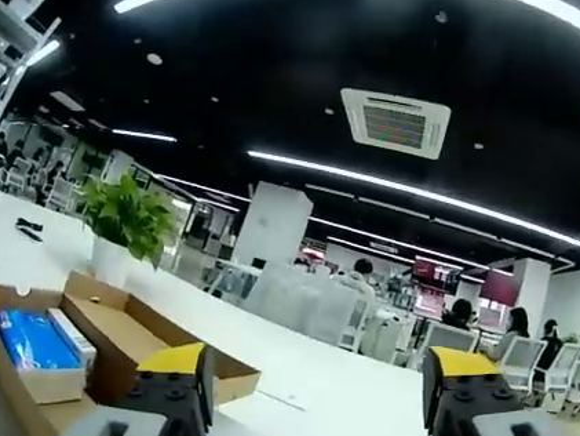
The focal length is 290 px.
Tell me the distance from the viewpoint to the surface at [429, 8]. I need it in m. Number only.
1.38

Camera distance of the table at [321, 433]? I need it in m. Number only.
0.39

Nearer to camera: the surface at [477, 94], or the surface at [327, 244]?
surface at [477, 94]

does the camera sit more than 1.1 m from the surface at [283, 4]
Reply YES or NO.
YES

